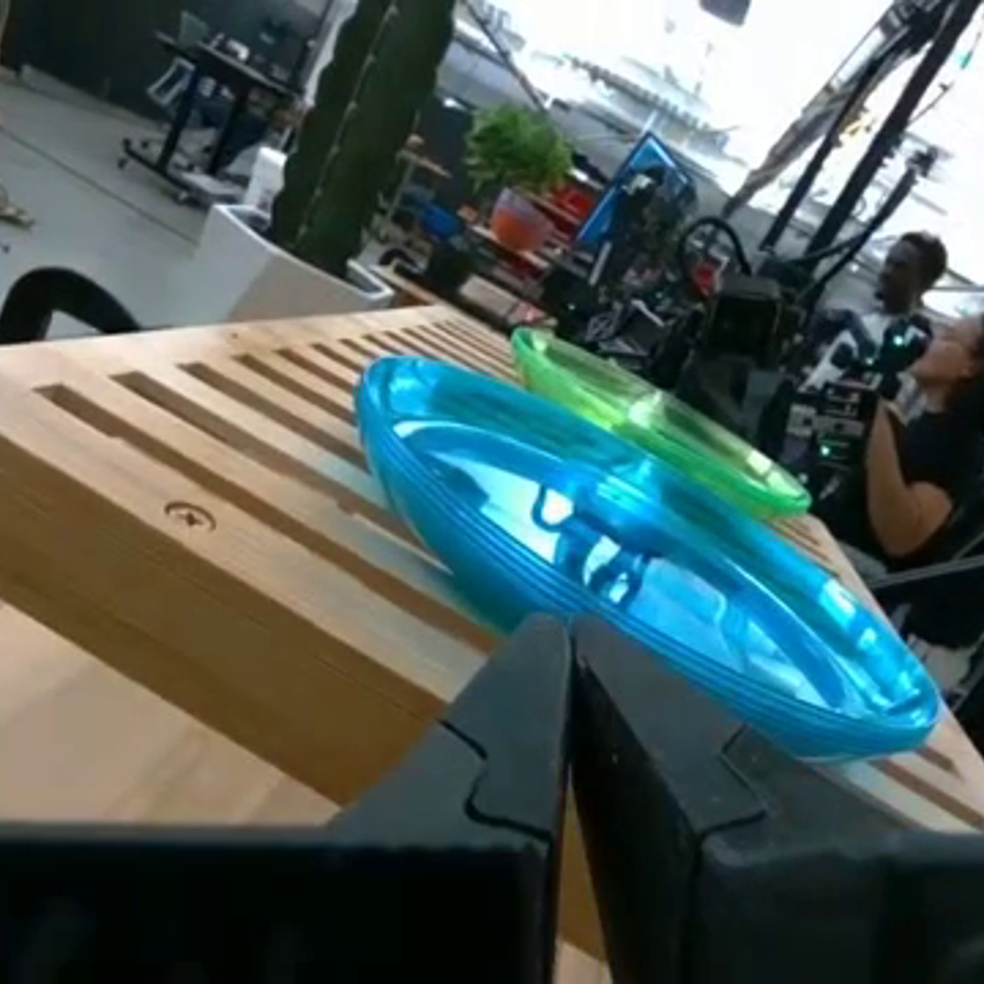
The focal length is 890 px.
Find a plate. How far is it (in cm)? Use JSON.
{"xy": [837, 684], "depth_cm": 22.3}
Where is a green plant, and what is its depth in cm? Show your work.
Pixel: (353, 97)
Opposite edges: (316, 107), (404, 145)
Size in pixels = √((404 − 316)² + (145 − 107)²) = 96 px
Real size ≈ 6.5 cm
Depth = focal length × real size ÷ size in pixels = 890 × 6.5 ÷ 96 = 60.3 cm
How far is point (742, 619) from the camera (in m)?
0.248
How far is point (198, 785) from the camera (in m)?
0.332
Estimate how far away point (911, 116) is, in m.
1.703
